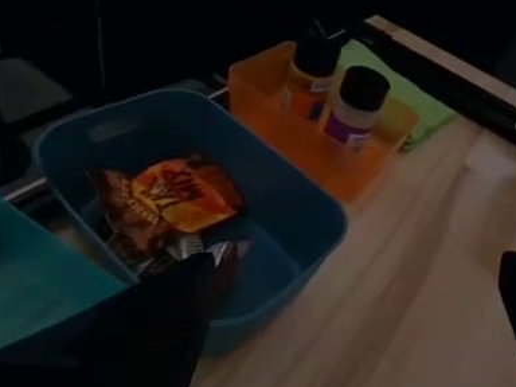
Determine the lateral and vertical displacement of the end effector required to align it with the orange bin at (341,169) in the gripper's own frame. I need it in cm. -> right 0.8 / down 6.8
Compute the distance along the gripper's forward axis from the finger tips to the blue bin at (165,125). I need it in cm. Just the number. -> 28.6
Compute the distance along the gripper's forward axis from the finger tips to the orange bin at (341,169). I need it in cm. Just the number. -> 32.9
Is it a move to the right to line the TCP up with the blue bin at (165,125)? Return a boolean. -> False
